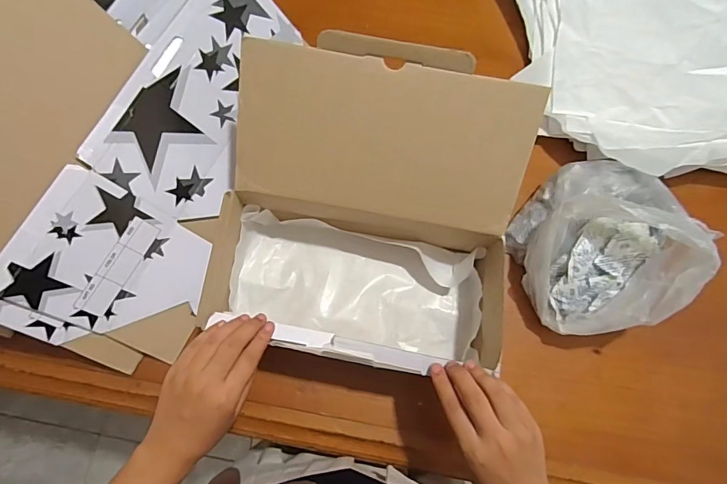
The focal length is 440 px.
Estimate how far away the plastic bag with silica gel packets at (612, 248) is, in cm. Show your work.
Edges: (506, 247), (718, 248)
Real size ≈ 23.3 cm
Apparent size = √((718 - 506)² + (248 - 247)²) = 212 px
Distance from the camera = focal length × real size / apparent size = 440 × 23.3 / 212 = 48.4 cm
